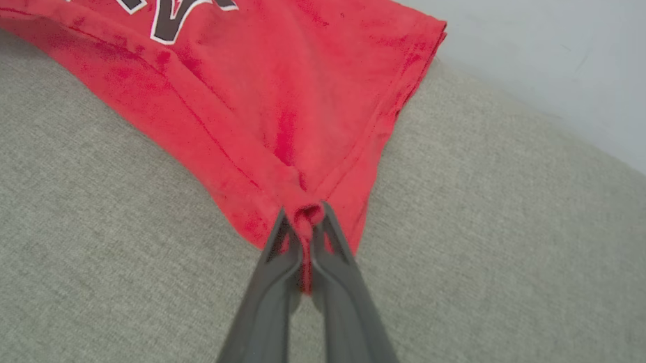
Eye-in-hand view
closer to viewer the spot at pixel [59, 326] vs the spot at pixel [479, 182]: the spot at pixel [59, 326]
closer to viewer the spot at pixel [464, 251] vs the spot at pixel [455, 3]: the spot at pixel [464, 251]
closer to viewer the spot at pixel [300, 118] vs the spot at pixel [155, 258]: the spot at pixel [155, 258]
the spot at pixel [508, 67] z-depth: 433 mm
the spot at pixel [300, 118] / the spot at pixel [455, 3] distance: 314 mm
